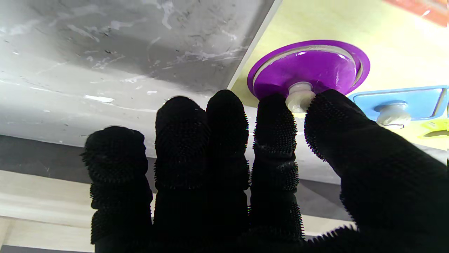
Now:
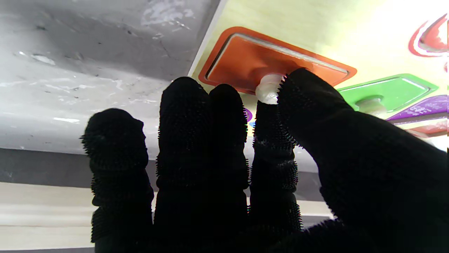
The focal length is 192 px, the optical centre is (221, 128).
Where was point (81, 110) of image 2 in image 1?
[115, 81]
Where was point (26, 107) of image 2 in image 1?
[54, 77]
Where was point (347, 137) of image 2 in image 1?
on the gripper
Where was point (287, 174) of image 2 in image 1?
on the gripper
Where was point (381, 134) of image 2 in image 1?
on the gripper
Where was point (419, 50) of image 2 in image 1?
out of view
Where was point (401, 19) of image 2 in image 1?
out of view
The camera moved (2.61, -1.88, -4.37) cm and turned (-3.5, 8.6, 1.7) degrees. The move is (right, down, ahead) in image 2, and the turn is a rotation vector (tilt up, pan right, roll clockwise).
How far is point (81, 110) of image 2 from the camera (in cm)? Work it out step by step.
In image 1: (115, 81)
Lens distortion: small
With the camera's turn undone = (115, 81) rotated by (3.5, -8.6, -1.7) degrees = (69, 67)
Disparity in y = 67 - 110 = -43 px
Pixels from centre = 67 - 128 = -61 px
Depth = (focal length × move down - pixels from centre × move ahead) / disparity = (192 × (-1.88) - (-61) × (-4.37)) / (-43) = (-360.96 - 266.57) / (-43) = -627.53 / (-43) = 14.6 cm
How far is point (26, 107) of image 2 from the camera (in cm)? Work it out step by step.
In image 1: (54, 77)
Lens distortion: small
With the camera's turn undone = (54, 77) rotated by (3.5, -8.6, -1.7) degrees = (-11, 61)
Disparity in y = 61 - 107 = -46 px
Pixels from centre = 61 - 128 = -67 px
Depth = (focal length × move down - pixels from centre × move ahead) / disparity = (192 × (-1.88) - (-67) × (-4.37)) / (-46) = (-360.96 - 292.79) / (-46) = -653.75 / (-46) = 14.2 cm
